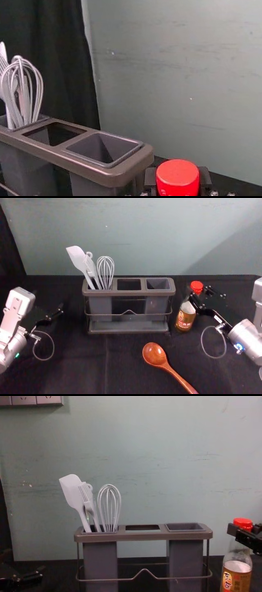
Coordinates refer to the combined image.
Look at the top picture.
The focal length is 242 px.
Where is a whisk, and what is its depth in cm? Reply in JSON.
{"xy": [26, 90], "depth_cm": 31.9}
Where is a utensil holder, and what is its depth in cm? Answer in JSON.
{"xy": [124, 175], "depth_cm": 19.5}
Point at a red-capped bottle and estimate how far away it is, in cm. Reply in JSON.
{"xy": [178, 187], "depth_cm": 13.4}
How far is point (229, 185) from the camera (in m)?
0.42
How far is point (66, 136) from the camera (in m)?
0.29
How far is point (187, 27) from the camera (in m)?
0.72
